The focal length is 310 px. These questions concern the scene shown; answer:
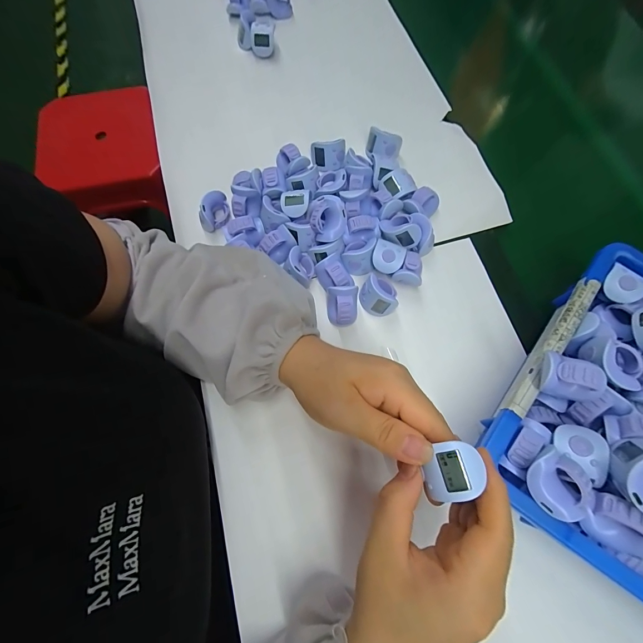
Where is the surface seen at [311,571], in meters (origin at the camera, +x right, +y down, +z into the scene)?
(-0.008, 0.198, 0.249)

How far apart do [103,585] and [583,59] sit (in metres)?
1.92

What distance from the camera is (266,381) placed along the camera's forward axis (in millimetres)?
237

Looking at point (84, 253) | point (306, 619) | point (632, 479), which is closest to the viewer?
point (632, 479)

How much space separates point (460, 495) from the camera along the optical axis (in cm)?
17.0

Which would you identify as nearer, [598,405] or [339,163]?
[598,405]

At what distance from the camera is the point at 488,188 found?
1.178 ft

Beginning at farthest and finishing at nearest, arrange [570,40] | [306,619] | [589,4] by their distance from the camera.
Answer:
[570,40] > [589,4] > [306,619]

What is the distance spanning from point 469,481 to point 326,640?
0.442 ft

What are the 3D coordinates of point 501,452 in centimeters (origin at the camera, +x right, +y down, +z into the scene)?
(12.8, 9.3, 22.3)

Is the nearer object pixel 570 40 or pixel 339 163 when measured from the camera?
pixel 339 163

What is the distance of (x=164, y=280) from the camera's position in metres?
0.25

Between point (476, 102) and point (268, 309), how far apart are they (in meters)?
1.91

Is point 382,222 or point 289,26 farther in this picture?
point 289,26

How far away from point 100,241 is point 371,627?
29.5 centimetres

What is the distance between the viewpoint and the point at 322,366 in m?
0.21

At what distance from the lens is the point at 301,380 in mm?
214

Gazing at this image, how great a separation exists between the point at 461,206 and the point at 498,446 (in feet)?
0.90

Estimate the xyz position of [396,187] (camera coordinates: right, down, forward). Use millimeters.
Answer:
(80, -142, 334)

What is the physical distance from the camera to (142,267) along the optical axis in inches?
10.08

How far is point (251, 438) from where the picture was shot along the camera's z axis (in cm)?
28.8

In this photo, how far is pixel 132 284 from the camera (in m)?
0.26

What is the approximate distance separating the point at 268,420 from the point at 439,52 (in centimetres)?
132.5
